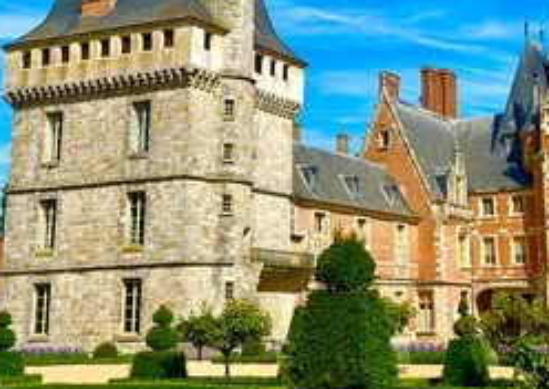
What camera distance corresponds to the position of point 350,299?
268 inches

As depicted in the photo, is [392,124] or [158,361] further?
[392,124]

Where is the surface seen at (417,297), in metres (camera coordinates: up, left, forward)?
(-4.85, -6.79, 45.16)

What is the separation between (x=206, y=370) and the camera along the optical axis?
30494mm

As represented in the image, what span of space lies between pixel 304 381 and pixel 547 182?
1495 inches

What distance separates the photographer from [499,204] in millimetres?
46479

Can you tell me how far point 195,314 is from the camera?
106 ft

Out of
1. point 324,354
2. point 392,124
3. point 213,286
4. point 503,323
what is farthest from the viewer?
point 392,124

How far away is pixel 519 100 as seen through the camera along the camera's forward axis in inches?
1875

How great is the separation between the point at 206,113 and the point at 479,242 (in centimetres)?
1866

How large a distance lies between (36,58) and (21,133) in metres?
3.03

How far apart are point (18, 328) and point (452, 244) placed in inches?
799

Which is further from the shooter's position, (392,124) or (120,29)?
(392,124)

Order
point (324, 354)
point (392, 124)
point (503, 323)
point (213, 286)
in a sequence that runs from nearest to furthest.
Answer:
1. point (324, 354)
2. point (503, 323)
3. point (213, 286)
4. point (392, 124)

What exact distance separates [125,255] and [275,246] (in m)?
5.64

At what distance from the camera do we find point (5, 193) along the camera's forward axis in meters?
39.1

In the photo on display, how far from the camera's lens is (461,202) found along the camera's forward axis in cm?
4629

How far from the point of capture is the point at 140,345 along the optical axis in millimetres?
33918

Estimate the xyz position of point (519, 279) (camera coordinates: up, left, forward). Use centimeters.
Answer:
(-407, -1169, 4503)

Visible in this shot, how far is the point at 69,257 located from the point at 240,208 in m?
6.80

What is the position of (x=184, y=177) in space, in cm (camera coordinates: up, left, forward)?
(62, 311, 3363)

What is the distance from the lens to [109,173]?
1405 inches
